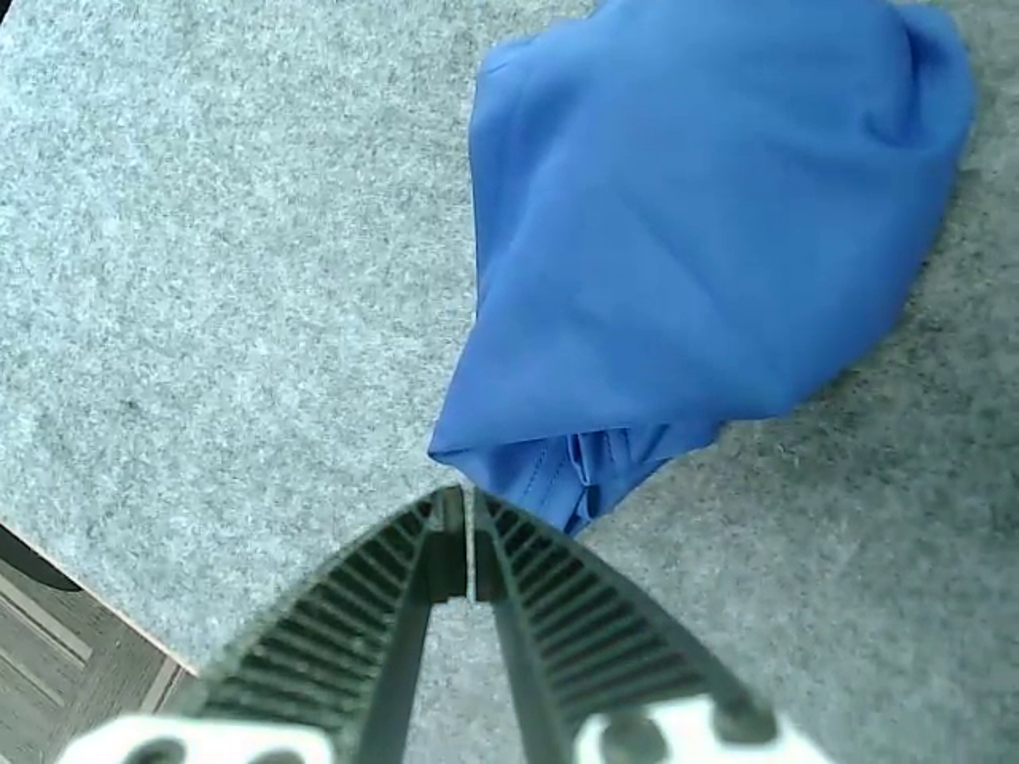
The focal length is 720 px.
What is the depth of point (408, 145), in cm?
28.2
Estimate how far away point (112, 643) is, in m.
1.052
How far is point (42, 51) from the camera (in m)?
0.328
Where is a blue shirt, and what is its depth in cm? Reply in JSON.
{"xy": [699, 239], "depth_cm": 19.2}
